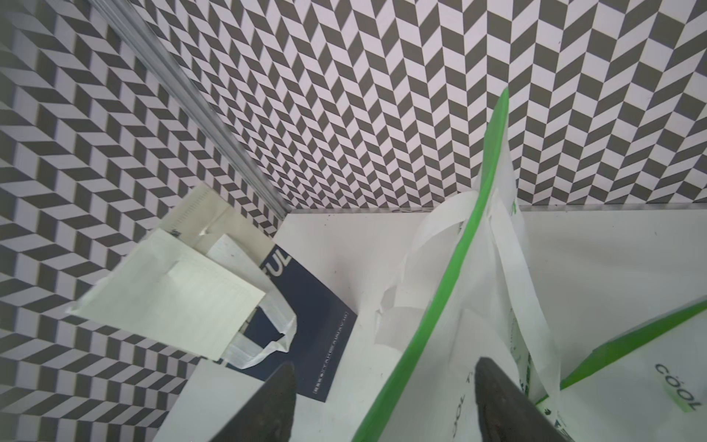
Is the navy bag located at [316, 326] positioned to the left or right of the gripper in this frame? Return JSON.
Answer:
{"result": "left"}
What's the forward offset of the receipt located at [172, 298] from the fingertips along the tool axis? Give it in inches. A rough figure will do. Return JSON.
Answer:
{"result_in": 4}
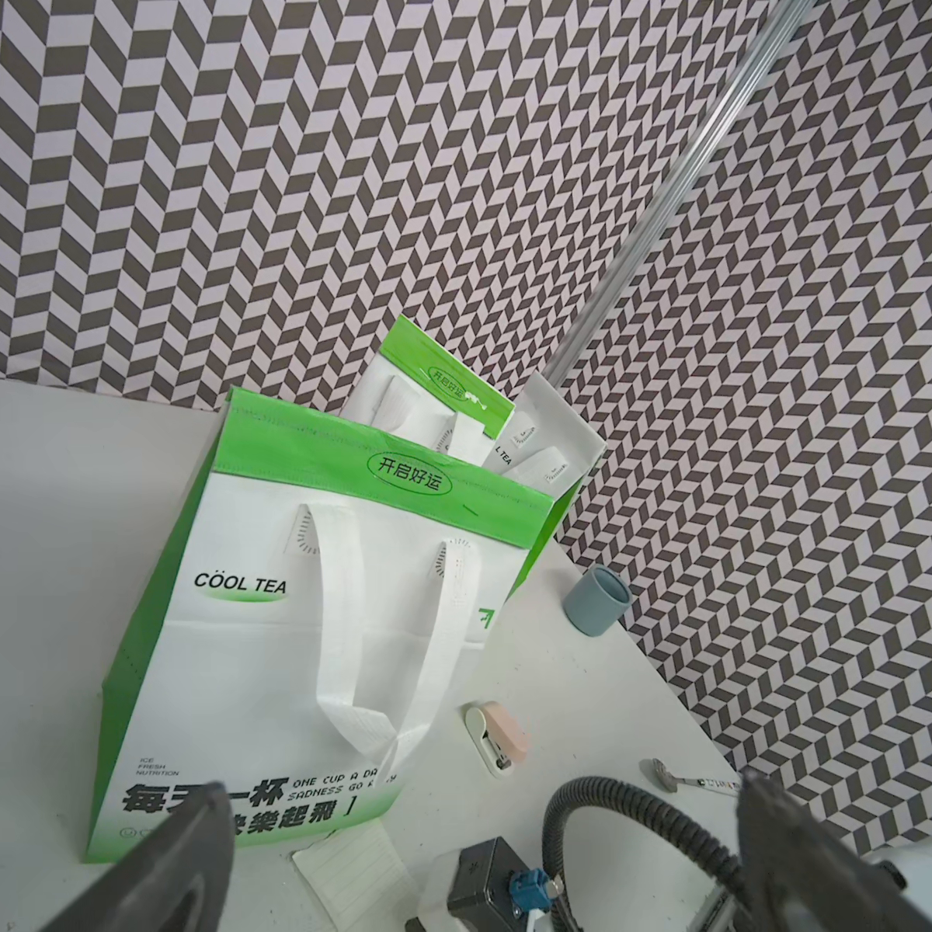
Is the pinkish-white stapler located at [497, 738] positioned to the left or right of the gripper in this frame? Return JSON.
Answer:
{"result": "right"}
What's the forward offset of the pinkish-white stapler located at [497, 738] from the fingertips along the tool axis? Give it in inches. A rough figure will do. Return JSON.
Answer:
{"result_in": 11}
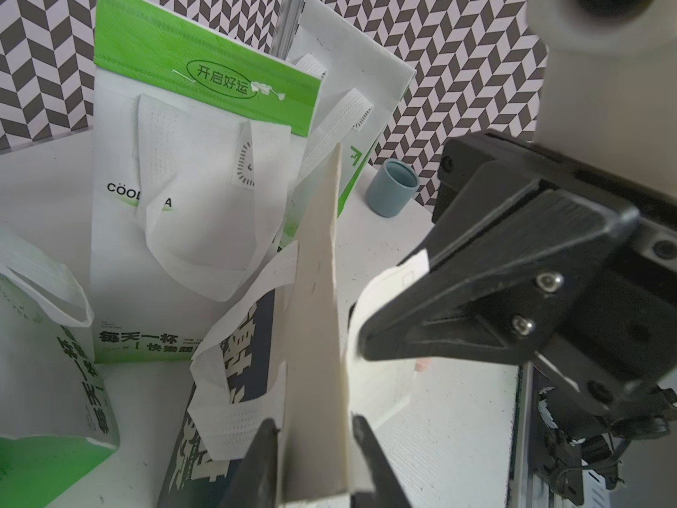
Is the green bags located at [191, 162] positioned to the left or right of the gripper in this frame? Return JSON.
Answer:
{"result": "left"}
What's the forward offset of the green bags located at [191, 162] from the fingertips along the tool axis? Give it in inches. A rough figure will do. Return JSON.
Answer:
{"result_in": 5}
